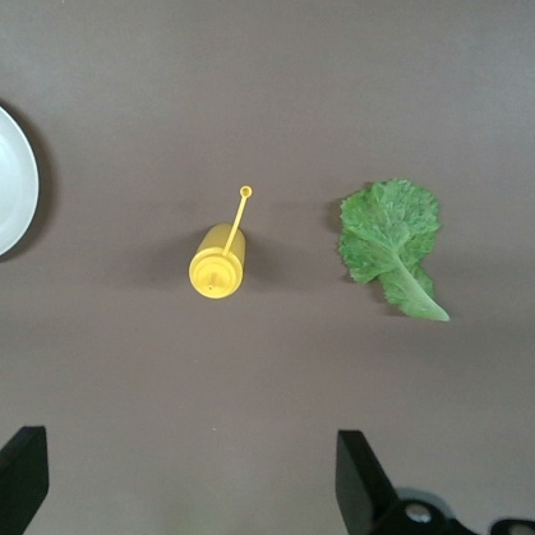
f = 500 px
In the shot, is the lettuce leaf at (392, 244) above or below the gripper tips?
above
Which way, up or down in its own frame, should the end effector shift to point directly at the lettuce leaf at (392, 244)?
up
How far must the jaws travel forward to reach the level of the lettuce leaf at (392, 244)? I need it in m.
0.383 meters
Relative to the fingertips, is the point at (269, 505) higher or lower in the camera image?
lower
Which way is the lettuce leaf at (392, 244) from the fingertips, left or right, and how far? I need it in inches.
right by 7.6 inches
